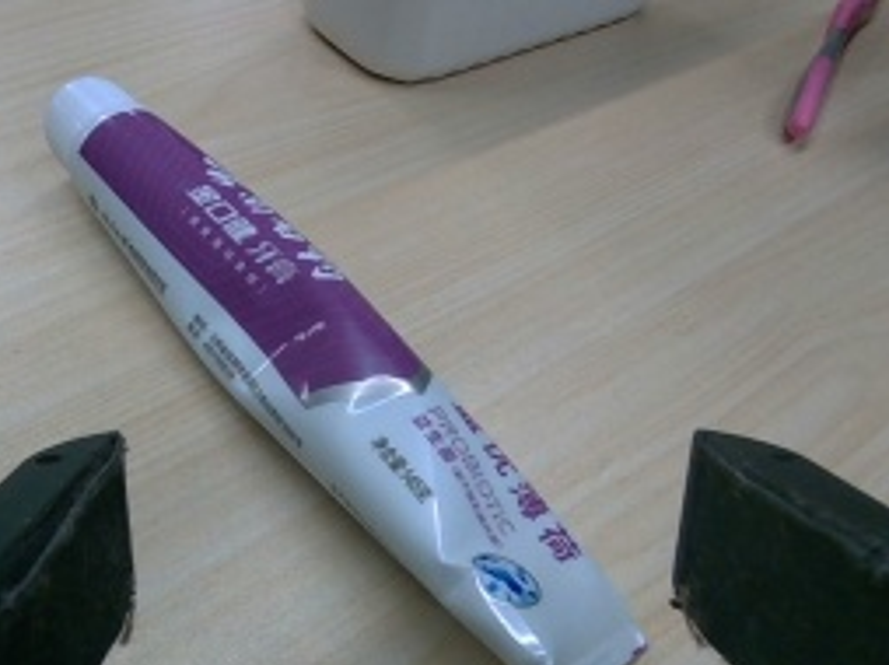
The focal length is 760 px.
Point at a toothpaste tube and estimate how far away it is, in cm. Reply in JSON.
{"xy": [302, 351], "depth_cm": 16.0}
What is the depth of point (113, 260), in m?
0.20
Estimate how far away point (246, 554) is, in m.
0.16
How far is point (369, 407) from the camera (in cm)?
14.9
